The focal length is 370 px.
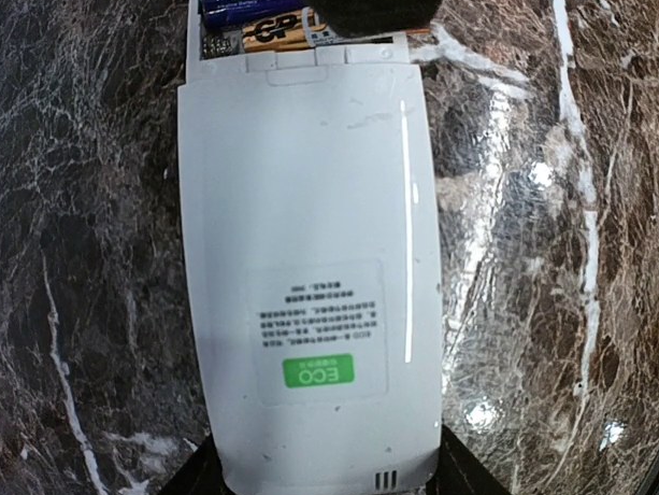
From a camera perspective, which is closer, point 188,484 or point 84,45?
point 188,484

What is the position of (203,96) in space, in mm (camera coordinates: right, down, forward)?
(-27, -33, 73)

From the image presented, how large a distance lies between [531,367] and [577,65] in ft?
0.306

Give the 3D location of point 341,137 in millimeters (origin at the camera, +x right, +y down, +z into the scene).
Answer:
(2, -22, 73)

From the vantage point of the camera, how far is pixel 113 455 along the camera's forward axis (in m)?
0.097

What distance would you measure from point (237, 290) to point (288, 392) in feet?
0.081

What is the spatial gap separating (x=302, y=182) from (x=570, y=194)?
0.076 m

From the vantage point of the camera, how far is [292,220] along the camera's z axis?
0.241ft

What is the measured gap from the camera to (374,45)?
7.4cm

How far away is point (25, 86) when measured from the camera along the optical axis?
8.9 centimetres

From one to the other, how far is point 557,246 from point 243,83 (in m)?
0.092

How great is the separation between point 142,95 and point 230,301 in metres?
0.065

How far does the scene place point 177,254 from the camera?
9.2cm

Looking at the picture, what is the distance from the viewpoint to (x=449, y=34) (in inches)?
3.44

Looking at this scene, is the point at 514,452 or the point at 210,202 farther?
the point at 514,452

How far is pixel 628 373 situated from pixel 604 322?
0.026 metres

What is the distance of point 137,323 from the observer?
9.3 centimetres

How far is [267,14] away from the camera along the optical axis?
76mm

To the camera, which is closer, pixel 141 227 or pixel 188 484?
pixel 188 484

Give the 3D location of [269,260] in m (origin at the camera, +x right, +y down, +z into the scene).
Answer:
(-0.012, 0.003, 0.074)

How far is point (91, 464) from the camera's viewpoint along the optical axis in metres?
0.097
